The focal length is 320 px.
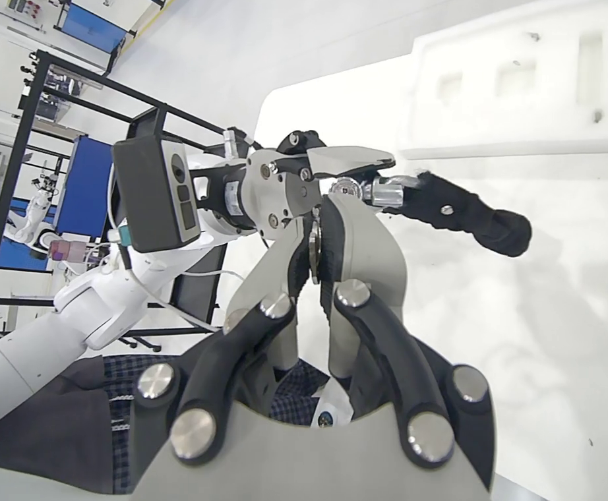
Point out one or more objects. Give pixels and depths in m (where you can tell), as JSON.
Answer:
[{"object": "chrome cylinder", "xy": [385, 192], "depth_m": 0.176}, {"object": "black cable lock", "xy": [473, 215]}, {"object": "white foam tray", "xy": [533, 79], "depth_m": 0.362}]

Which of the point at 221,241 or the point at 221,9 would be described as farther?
the point at 221,9

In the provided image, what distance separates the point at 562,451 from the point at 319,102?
28.51 inches

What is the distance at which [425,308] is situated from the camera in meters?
0.471

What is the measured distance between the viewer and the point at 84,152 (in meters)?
1.739

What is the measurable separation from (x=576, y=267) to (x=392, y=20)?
4.572ft

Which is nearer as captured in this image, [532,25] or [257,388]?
[257,388]

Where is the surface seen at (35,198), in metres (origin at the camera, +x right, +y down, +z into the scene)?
(-1.870, -0.358, 2.192)

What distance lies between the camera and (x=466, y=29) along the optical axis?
16.64 inches

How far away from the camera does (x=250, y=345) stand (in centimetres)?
8.1

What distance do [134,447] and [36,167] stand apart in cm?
451.1

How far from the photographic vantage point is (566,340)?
0.346 m

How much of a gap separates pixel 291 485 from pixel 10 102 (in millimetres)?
6793

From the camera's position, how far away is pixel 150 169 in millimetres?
178

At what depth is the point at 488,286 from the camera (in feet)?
1.350

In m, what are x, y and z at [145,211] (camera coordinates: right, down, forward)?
(-0.092, -0.023, 0.185)

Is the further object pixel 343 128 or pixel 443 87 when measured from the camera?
pixel 343 128

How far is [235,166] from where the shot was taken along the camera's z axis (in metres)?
0.283
